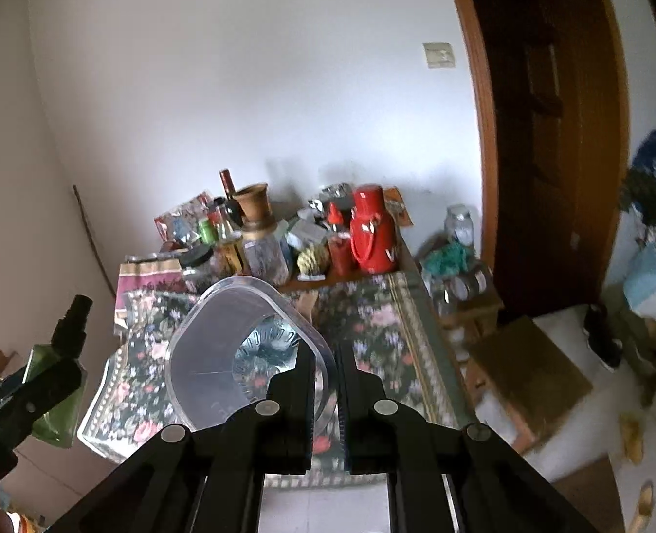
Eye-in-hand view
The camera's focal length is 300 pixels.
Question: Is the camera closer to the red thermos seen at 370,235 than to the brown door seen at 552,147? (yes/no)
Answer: yes

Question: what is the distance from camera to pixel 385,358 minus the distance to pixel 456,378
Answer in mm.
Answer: 71

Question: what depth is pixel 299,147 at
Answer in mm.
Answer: 863

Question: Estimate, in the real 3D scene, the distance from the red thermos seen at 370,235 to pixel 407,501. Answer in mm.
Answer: 589

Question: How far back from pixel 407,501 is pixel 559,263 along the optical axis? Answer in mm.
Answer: 1407

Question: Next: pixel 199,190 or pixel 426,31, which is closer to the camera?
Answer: pixel 426,31

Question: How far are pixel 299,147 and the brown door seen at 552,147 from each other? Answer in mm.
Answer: 1401

